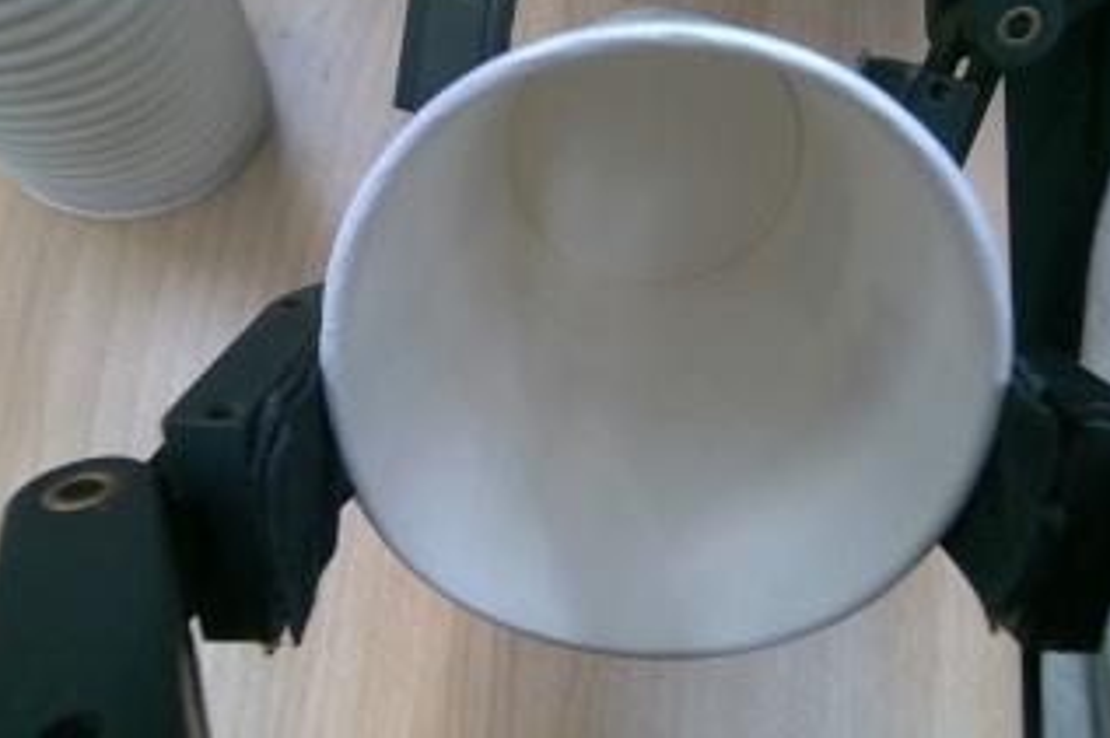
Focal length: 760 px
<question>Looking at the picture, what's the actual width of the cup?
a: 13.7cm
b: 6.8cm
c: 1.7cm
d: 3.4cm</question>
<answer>b: 6.8cm</answer>
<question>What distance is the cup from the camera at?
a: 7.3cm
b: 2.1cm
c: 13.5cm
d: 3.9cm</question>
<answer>c: 13.5cm</answer>
